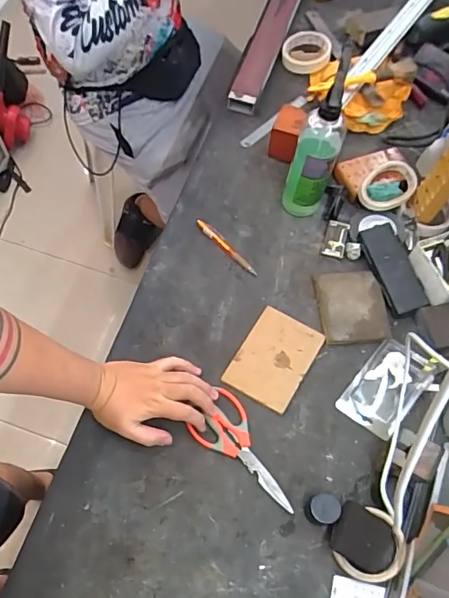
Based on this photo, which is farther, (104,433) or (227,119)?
(227,119)

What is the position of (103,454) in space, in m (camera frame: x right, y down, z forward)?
(-0.170, 0.223, 0.611)

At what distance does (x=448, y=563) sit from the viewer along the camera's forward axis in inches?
19.82

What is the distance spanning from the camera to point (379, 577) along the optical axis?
1.780ft

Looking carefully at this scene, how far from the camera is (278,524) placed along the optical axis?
22.81 inches

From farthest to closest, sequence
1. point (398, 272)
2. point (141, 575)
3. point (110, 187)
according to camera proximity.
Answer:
point (110, 187), point (398, 272), point (141, 575)

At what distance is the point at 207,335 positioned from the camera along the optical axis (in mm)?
716

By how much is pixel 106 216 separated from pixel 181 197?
0.960 metres

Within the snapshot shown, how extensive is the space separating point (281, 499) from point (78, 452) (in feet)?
0.952

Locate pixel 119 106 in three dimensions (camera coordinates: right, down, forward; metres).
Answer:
(-0.269, -0.458, 1.251)

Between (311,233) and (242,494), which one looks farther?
(311,233)

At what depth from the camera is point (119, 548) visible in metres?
0.550

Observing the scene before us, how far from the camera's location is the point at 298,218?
0.849 m

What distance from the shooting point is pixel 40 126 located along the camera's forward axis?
6.548 feet

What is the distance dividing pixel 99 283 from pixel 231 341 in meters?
1.100

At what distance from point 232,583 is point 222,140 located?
0.747 m

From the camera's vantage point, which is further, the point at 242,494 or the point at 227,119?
the point at 227,119

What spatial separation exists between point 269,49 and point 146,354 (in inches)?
27.41

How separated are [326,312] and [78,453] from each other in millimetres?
432

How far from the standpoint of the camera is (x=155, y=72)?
4.087 ft

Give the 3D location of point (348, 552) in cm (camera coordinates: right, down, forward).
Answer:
(15.8, 32.5, 54.8)

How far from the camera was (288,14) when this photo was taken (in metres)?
1.053

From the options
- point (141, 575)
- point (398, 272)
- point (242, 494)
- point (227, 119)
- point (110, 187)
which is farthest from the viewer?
point (110, 187)
